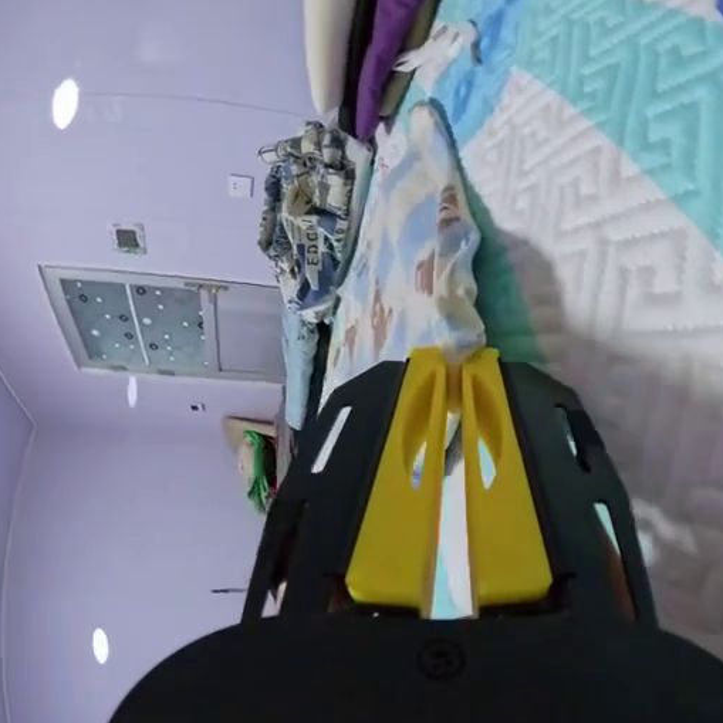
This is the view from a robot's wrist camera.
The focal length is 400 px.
closest to cam between pixel (233, 317) and pixel (644, 287)? Answer: pixel (644, 287)
which one closer to camera, pixel (189, 254) or pixel (152, 189)? Answer: pixel (152, 189)
checking depth order, pixel (313, 345) or pixel (199, 530) nearer the camera? Answer: pixel (313, 345)
For this image, determine the depth of pixel (183, 203). Answer: about 5.0 feet
distance from pixel (644, 287) to pixel (189, 254)? Answer: about 6.2 feet
